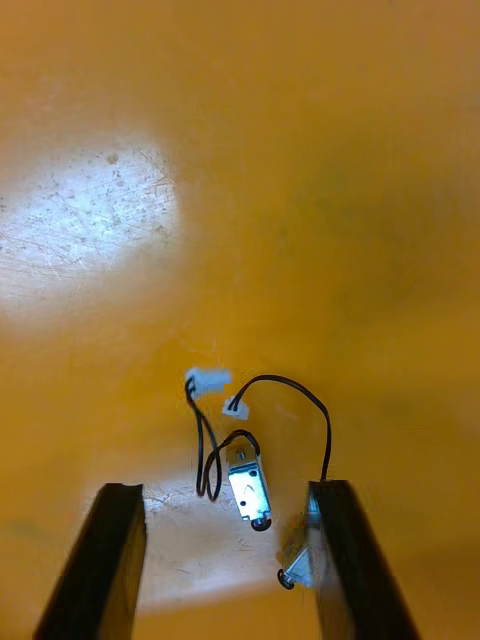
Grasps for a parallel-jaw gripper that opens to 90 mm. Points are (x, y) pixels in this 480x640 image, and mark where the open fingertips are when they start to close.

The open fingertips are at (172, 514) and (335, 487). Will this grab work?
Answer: Yes

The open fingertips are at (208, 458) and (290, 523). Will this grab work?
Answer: No

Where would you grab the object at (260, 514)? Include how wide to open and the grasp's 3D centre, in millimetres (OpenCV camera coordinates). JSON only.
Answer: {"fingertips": [[208, 507], [300, 481]], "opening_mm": 33, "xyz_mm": [8, 63, 134]}

